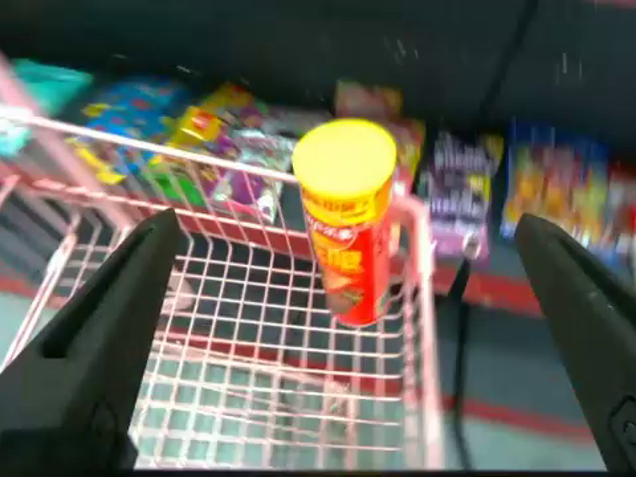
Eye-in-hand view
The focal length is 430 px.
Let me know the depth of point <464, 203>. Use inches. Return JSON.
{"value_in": 26}
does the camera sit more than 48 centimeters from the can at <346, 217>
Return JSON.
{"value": false}
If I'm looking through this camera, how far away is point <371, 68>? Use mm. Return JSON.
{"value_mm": 701}
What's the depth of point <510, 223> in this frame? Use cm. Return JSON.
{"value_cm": 62}
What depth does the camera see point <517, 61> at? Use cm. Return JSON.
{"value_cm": 64}
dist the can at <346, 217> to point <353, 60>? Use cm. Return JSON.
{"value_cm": 48}
